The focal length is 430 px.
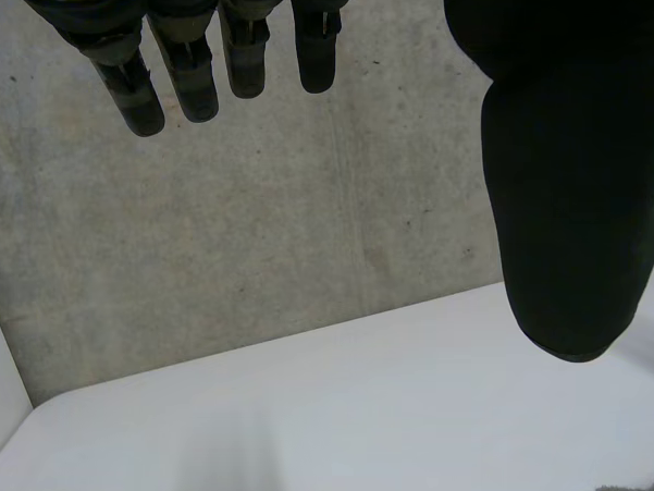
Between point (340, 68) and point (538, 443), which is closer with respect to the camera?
point (538, 443)

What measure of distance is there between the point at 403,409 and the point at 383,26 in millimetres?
570

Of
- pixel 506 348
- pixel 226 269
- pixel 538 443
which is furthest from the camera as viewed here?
pixel 226 269

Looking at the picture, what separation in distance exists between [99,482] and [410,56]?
0.73 meters

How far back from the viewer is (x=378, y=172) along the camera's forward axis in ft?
2.38

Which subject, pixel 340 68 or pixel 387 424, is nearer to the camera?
pixel 387 424

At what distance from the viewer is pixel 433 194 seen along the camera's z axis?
29.83 inches

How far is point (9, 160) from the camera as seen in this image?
604mm

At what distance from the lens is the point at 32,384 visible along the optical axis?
0.67 m

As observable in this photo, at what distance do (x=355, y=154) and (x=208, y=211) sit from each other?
0.26m

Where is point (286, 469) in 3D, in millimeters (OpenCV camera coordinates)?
(-42, 233, 438)

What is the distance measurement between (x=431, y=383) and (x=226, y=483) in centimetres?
26.7

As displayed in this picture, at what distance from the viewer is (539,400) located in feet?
1.54

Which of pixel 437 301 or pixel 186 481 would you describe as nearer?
pixel 186 481

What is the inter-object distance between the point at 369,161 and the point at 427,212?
14.2 centimetres

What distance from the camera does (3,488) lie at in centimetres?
48.9

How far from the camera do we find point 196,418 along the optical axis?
55.5cm

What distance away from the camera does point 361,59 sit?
26.84 inches

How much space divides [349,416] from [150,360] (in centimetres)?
37.9

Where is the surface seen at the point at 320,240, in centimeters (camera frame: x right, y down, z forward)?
(-1.1, -0.9, 72.9)

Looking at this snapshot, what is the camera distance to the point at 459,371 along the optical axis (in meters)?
0.55

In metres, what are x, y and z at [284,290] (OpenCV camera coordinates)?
(-0.072, 0.077, 0.733)

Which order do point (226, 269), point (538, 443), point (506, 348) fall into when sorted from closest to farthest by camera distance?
point (538, 443)
point (506, 348)
point (226, 269)
